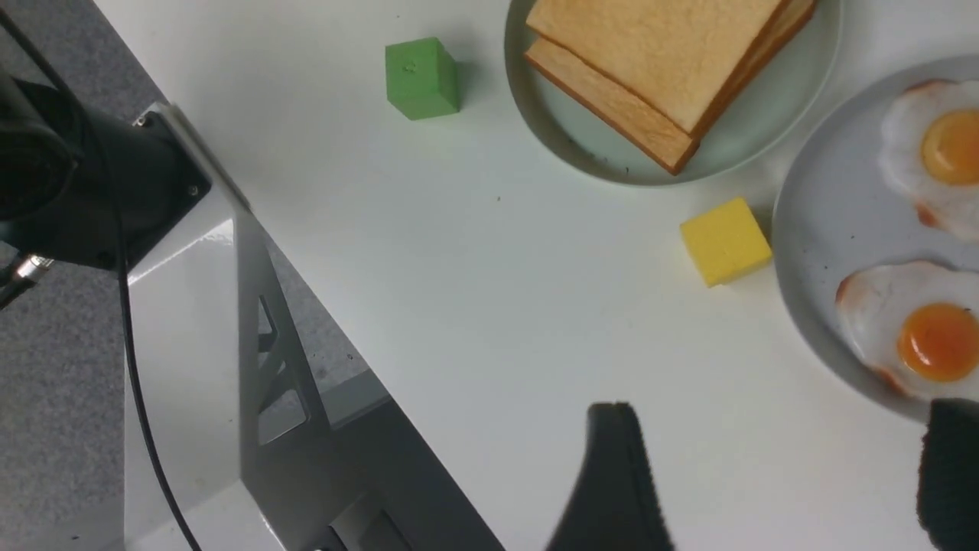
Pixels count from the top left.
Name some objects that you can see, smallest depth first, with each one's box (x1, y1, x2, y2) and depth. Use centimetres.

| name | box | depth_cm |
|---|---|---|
| fried egg | [836, 261, 979, 400] | 34.7 |
| fried egg | [878, 80, 979, 243] | 35.4 |
| yellow cube | [680, 197, 772, 287] | 35.4 |
| toast bread slice | [527, 0, 790, 136] | 36.4 |
| gray plate | [772, 55, 979, 422] | 37.0 |
| light green plate | [505, 0, 844, 185] | 38.5 |
| toast bread slice | [525, 38, 698, 175] | 39.0 |
| green cube | [385, 37, 460, 120] | 41.7 |

